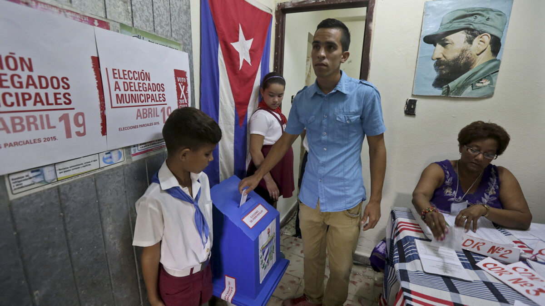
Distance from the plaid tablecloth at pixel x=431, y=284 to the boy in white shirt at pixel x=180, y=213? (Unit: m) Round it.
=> 1.1
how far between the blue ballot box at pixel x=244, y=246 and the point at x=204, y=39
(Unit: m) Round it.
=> 1.2
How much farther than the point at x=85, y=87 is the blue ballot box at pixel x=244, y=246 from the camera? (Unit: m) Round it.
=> 0.4
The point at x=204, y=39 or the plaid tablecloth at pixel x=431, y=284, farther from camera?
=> point at x=204, y=39
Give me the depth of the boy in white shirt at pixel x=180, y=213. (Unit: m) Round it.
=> 1.2
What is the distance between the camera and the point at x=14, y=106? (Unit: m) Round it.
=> 0.8
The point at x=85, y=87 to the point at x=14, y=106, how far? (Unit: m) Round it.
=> 0.2
